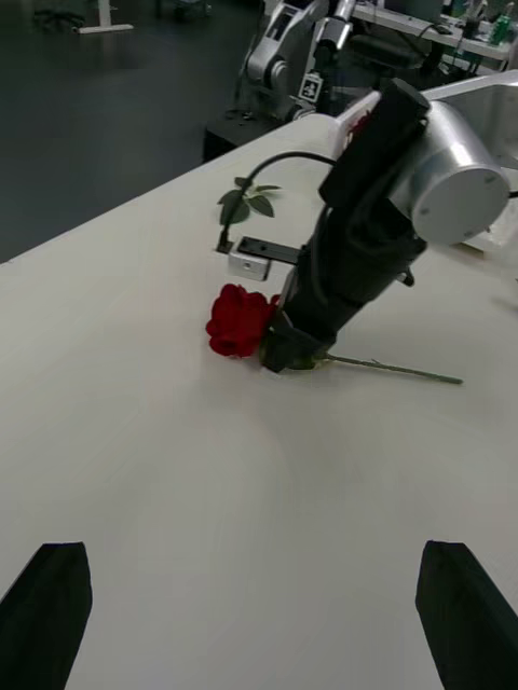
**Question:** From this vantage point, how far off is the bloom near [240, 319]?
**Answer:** 0.44m

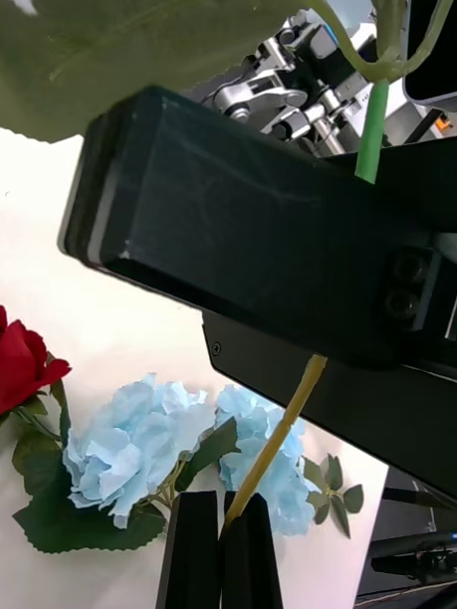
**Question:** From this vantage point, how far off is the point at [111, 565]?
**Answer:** 0.29m

